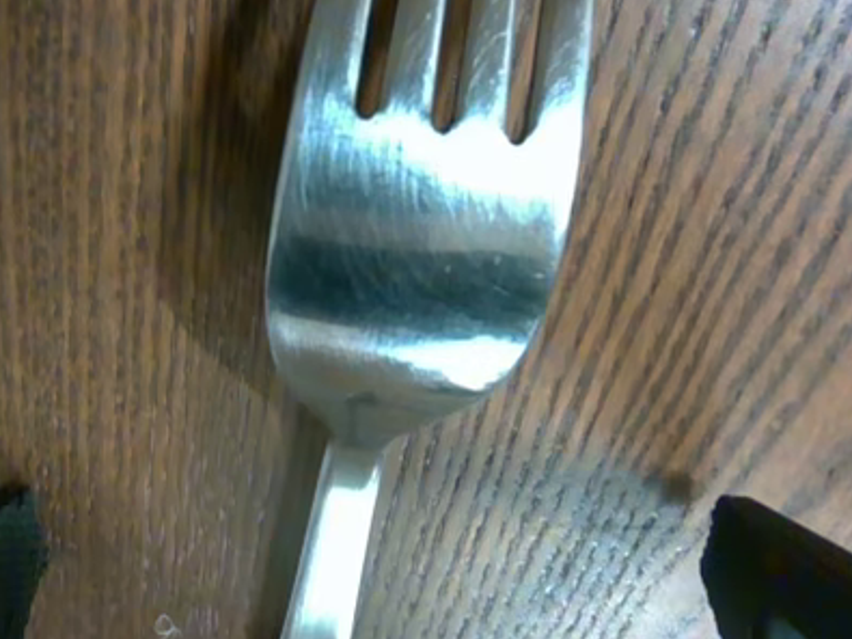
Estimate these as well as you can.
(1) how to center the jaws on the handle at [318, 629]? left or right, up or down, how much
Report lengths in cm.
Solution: 1 left and 2 down
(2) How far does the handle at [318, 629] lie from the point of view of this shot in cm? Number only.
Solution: 10
